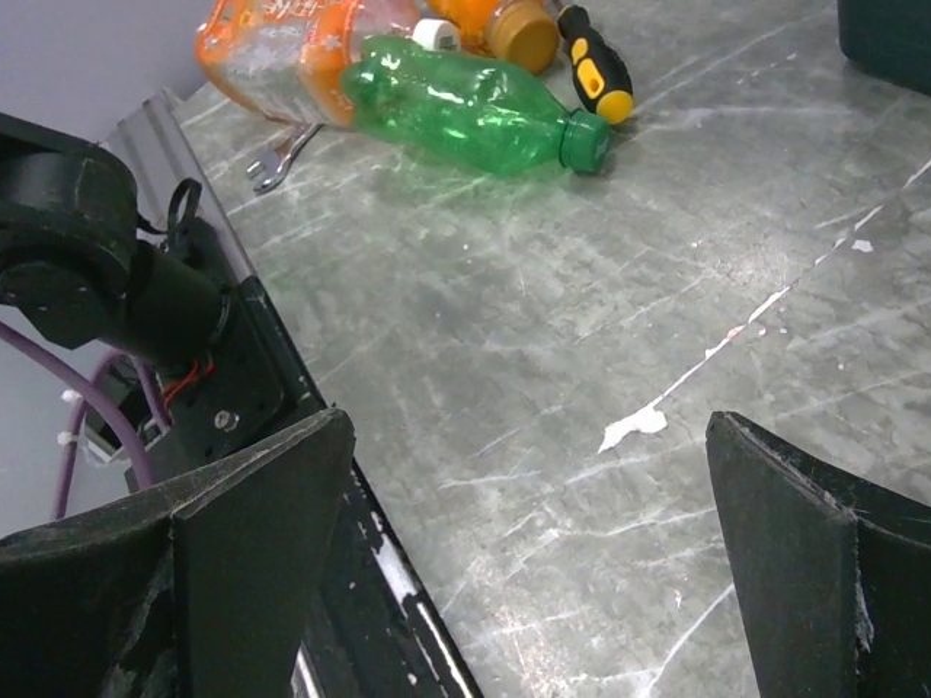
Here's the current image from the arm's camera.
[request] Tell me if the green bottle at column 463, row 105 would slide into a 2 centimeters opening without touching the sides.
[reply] no
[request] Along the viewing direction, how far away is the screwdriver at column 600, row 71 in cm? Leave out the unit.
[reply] 34.9
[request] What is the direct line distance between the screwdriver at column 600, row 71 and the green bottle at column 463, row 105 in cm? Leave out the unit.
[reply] 7.8
